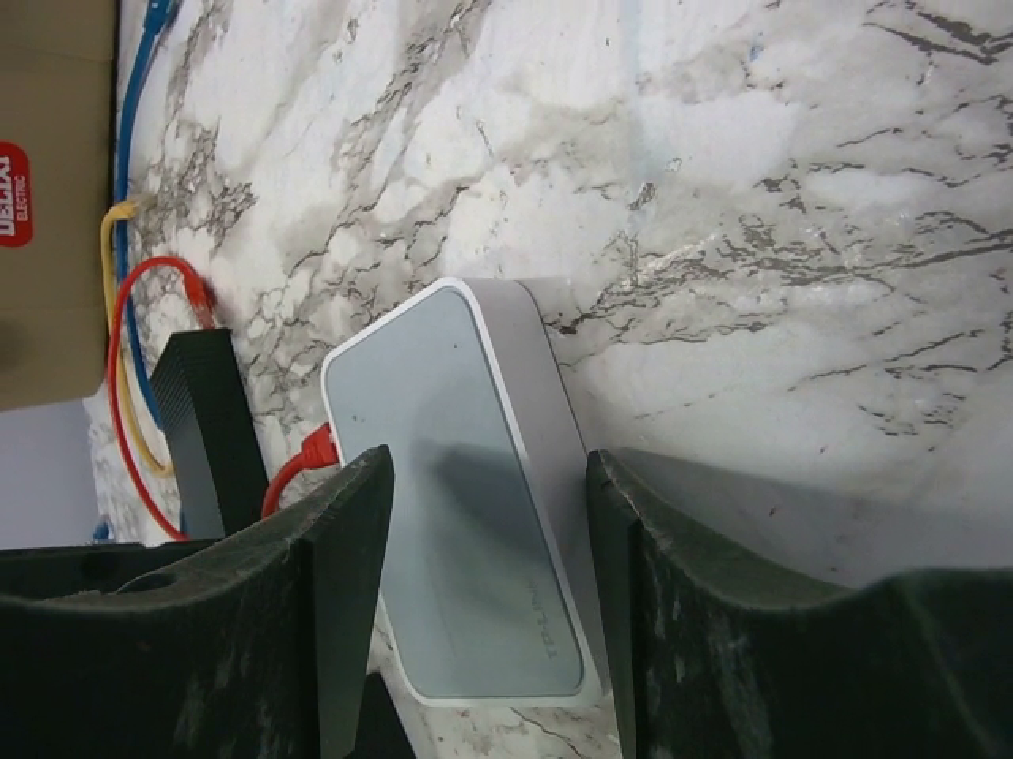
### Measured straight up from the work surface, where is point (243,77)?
0.000m.

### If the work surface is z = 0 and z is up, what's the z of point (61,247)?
0.037m.

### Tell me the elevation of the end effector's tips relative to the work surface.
0.022m.

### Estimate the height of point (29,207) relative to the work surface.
0.055m.

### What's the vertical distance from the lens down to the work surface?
0.117m.

